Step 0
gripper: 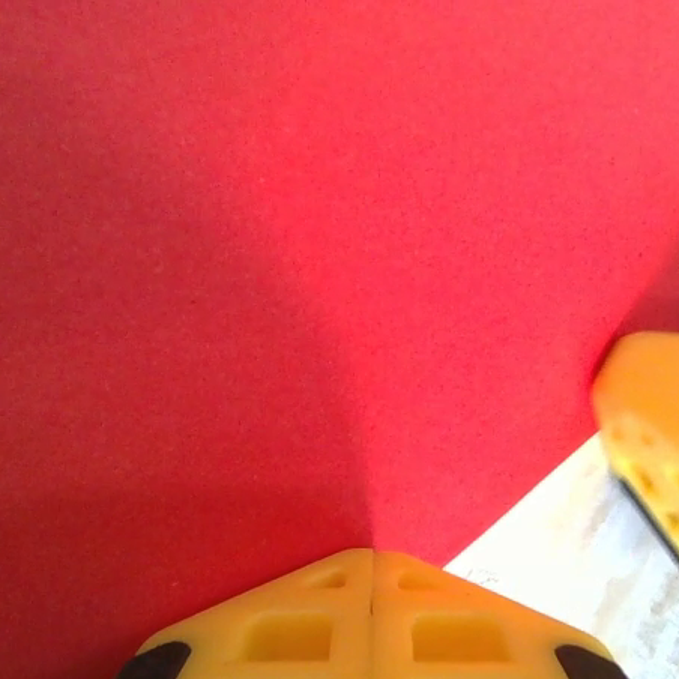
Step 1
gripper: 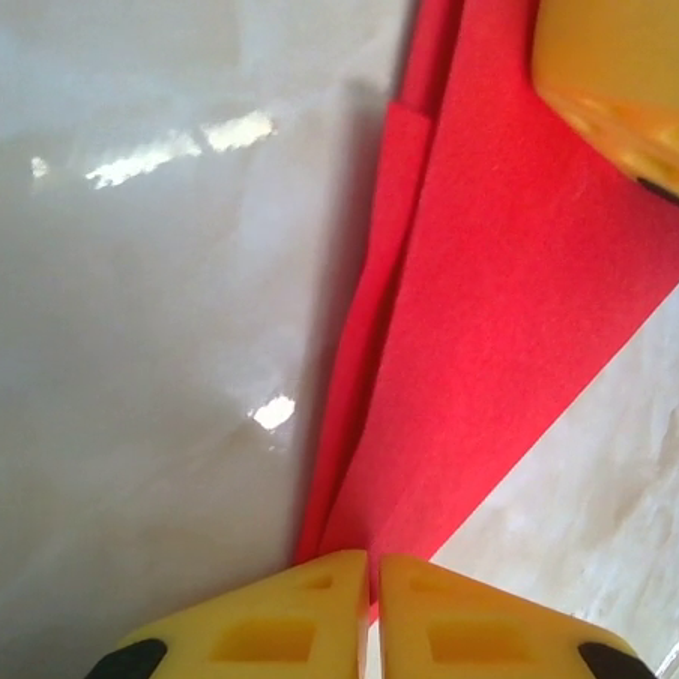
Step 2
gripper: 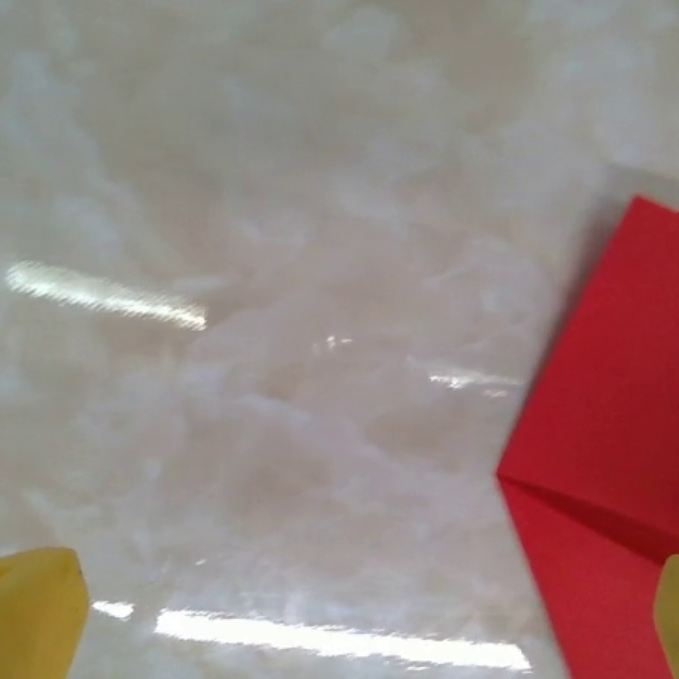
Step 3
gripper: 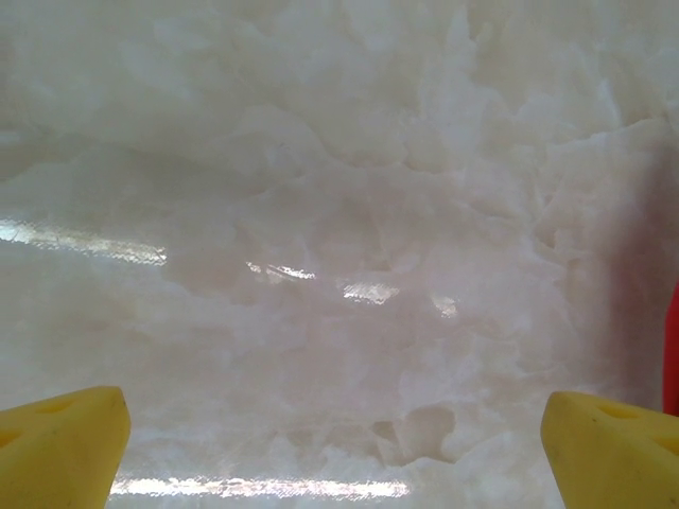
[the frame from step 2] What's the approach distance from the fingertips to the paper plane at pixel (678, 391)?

9.2 cm

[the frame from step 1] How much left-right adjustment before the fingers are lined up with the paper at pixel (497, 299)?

right by 2.1 cm

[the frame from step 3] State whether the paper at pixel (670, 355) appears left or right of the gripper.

right

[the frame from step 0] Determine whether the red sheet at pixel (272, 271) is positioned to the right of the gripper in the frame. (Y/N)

N

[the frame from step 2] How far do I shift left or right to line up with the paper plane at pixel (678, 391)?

right by 9.5 cm

